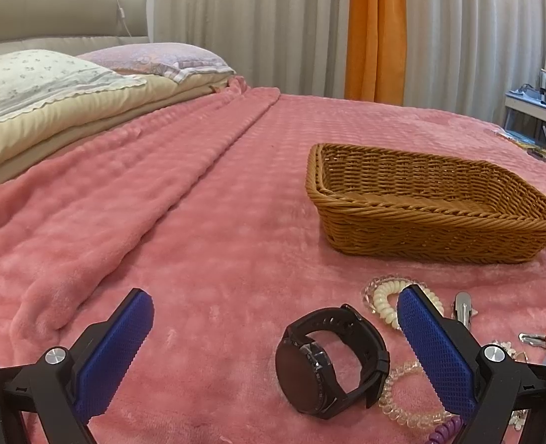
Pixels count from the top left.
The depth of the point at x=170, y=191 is 34 cm.
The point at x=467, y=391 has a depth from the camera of 6 cm.
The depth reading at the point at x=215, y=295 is 22 cm.
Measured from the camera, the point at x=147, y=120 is 59 cm away.
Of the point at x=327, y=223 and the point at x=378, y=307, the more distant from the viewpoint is the point at x=327, y=223.
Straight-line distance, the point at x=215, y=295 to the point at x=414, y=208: 16 cm.
